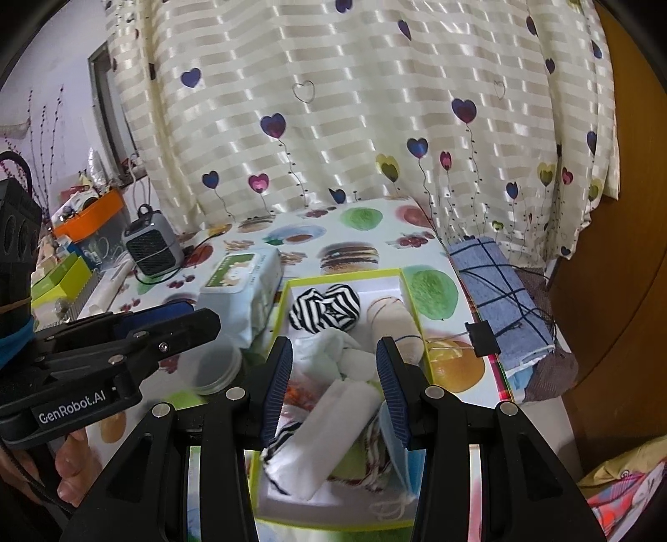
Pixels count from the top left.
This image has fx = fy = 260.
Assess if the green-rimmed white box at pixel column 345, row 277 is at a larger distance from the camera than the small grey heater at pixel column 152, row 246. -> No
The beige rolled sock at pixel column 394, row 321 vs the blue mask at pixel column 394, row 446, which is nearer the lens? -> blue mask
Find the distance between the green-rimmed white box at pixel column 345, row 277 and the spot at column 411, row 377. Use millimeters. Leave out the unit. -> 247
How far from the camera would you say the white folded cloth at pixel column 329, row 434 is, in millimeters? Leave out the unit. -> 161
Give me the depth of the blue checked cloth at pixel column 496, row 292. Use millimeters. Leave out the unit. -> 511
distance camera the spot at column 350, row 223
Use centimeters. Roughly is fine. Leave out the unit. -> 50
